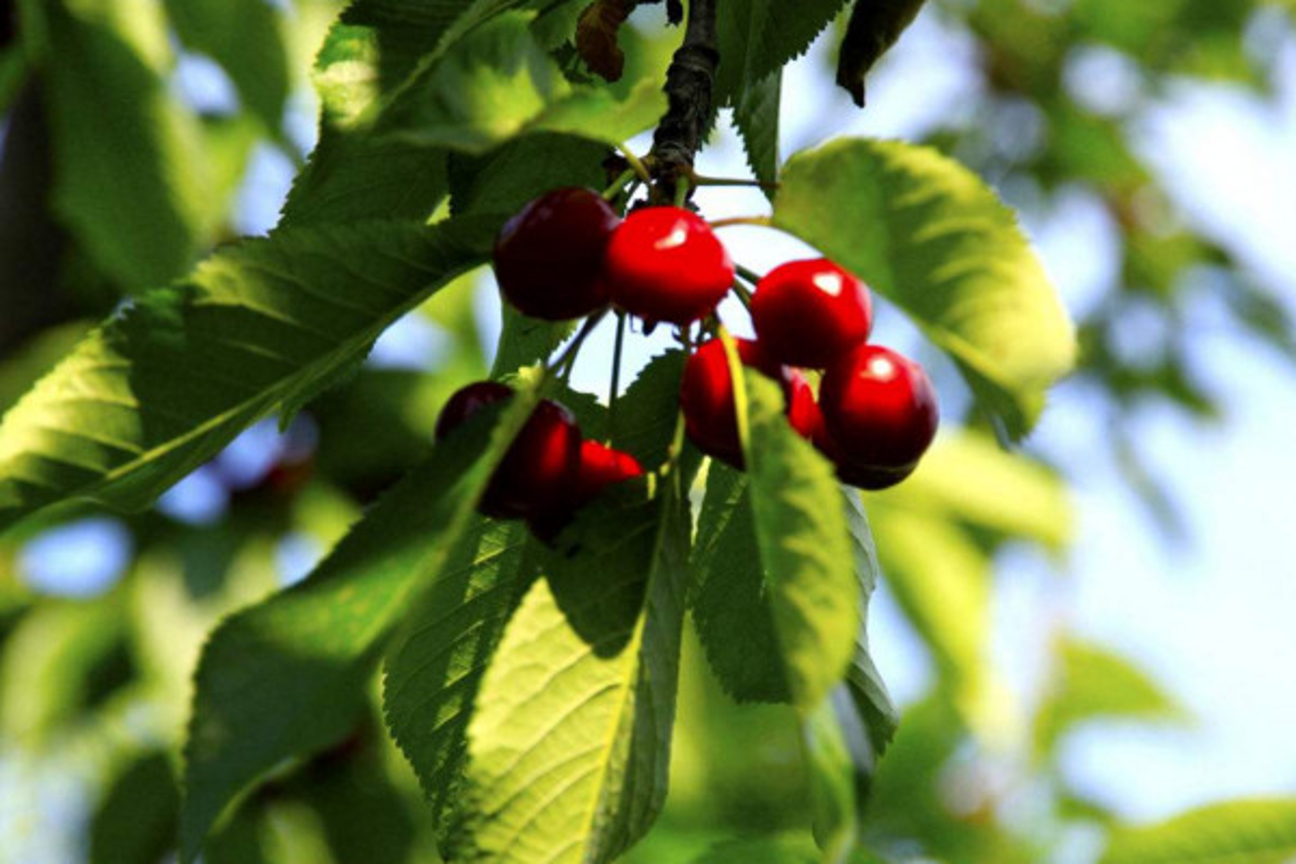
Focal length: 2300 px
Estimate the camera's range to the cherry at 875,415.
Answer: approximately 41.8 cm
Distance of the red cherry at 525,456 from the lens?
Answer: approximately 40.4 cm
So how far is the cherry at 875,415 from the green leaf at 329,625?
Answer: approximately 10.9 cm
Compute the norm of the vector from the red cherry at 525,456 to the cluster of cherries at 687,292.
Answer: approximately 4.0 cm
